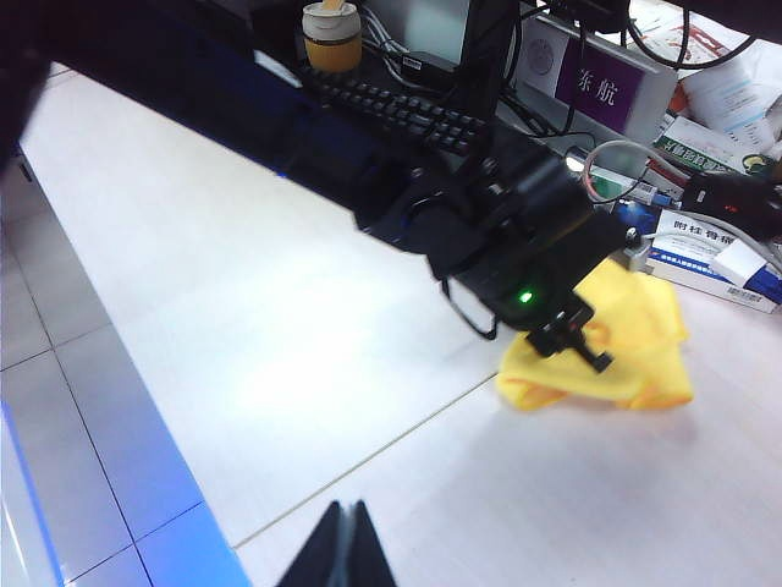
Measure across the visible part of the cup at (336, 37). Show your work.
True span ≈ 8.2 cm
Edge pixels: (304, 37), (361, 37)
Span in the image = 361 − 304 = 57 px
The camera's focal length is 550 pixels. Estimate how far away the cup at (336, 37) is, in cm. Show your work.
Depth = focal length × true span ÷ span in the image = 550 × 8.2 ÷ 57 = 79.1 cm
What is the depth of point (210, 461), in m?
0.454
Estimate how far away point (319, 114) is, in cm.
30.8
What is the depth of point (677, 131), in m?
0.688
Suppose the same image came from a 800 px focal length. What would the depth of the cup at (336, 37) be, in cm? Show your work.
Depth = focal length × true span ÷ span in the image = 800 × 8.2 ÷ 57 = 115.1 cm
